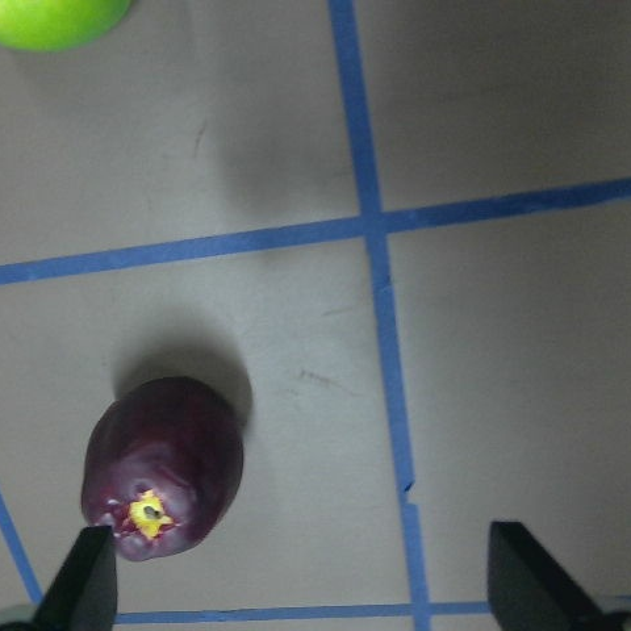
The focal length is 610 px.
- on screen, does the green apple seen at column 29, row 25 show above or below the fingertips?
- Above
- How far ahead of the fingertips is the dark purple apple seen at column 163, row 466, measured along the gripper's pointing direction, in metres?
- About 0.091 metres
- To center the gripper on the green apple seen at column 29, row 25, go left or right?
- Left
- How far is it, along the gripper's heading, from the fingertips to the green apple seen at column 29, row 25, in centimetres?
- About 5.8 centimetres
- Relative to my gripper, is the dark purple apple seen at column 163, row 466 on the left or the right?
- Left
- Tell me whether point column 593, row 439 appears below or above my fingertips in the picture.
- Above
